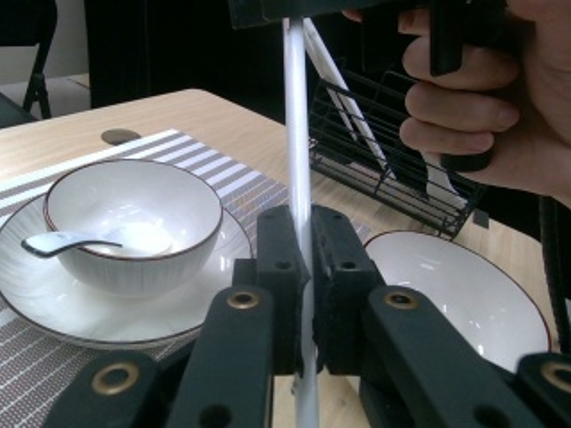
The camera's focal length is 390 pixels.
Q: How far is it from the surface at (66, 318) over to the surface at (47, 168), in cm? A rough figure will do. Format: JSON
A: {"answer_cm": 21}
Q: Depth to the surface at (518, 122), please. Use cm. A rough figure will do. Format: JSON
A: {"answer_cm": 21}
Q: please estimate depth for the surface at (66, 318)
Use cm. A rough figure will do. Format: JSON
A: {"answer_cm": 24}
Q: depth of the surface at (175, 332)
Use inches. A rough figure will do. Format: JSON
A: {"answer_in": 10}
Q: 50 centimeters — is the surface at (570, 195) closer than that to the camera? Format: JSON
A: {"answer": true}
